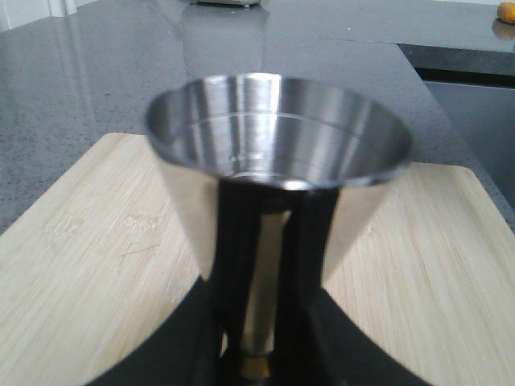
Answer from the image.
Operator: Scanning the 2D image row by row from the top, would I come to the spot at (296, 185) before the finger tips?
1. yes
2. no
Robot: 1
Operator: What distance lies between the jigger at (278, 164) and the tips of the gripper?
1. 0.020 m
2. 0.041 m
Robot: 2
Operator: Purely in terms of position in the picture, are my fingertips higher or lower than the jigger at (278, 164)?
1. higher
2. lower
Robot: 2
